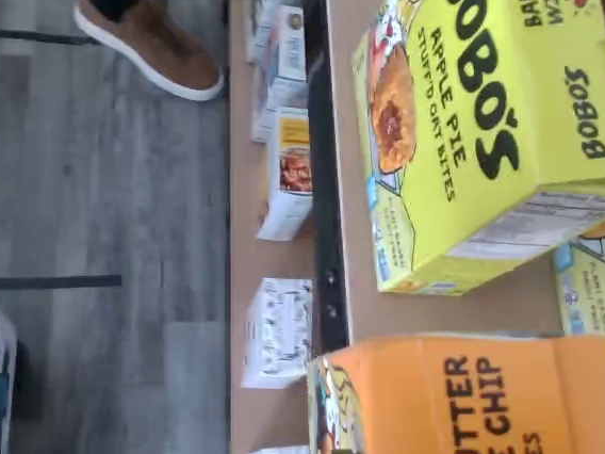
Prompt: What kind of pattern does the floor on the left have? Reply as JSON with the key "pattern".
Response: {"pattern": "wood grain planks"}

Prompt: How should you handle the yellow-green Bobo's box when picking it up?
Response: Grip it gently by its flat sides so the cardboard doesn't get crushed.

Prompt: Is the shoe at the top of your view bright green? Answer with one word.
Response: No

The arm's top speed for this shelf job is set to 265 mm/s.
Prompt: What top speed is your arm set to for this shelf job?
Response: The arm's top speed is set to 265 mm/s.

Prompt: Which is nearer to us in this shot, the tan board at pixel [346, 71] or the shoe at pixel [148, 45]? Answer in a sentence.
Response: It's the tan board.

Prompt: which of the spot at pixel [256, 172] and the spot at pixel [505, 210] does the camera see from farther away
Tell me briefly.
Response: Farther: the spot at pixel [256, 172]

